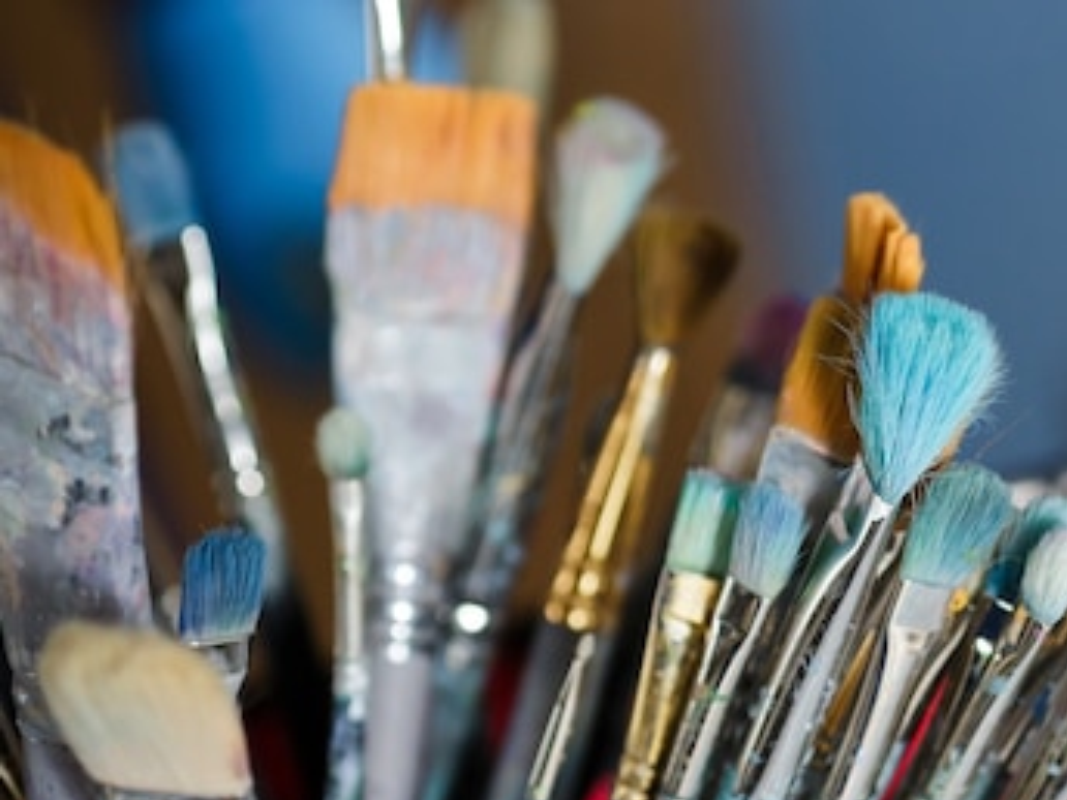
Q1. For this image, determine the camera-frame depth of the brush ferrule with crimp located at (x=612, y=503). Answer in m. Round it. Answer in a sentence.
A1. The estimated depth of the brush ferrule with crimp located at (x=612, y=503) from the camera is 0.55 m.

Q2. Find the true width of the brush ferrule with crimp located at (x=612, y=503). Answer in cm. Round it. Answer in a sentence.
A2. The true width of the brush ferrule with crimp located at (x=612, y=503) is 1 cm.

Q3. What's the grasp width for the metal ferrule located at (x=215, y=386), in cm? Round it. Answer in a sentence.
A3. The metal ferrule located at (x=215, y=386) is approximately 1 cm in width.

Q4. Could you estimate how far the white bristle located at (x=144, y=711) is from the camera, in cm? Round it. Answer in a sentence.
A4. The white bristle located at (x=144, y=711) has a depth from the camera of 44 cm.

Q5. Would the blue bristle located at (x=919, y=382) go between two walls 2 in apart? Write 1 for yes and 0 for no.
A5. 1

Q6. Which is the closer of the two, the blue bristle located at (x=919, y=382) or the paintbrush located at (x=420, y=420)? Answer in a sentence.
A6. When the blue bristle located at (x=919, y=382) and the paintbrush located at (x=420, y=420) are compared by distance to the camera, the closer is the blue bristle.

